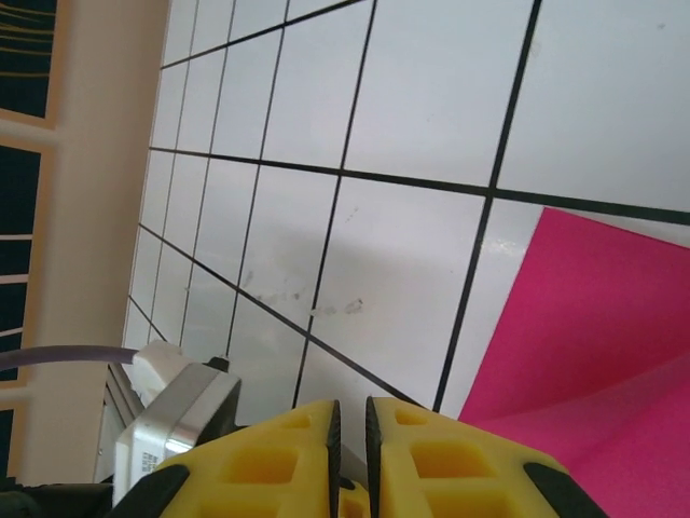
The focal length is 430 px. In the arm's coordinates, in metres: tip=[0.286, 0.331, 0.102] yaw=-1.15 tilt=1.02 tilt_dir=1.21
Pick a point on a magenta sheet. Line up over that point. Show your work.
Magenta sheet: pixel (583, 380)
Where the gripper would land: (547, 385)
Offset right in the image ≈ 0.012 m
Offset up in the image ≈ 0.003 m
Image right, in the arm's axes = (cos(yaw), sin(yaw)) = (cos(-1.15), sin(-1.15)) = (0.408, -0.913)
Image up, in the arm's axes = (-sin(yaw), cos(yaw)) = (0.913, 0.408)
Move = offset right * image right + offset up * image up = 0.012 * (0.408, -0.913) + 0.003 * (0.913, 0.408) = (0.008, -0.010) m
Goal = tip + move = (0.286, 0.331) + (0.008, -0.010) = (0.294, 0.321) m
Length of the move = sqrt(0.008^2 + (-0.010)^2) = 0.013 m
Lined up before moving (within 0.02 m)? 0.013 < 0.02, so yes
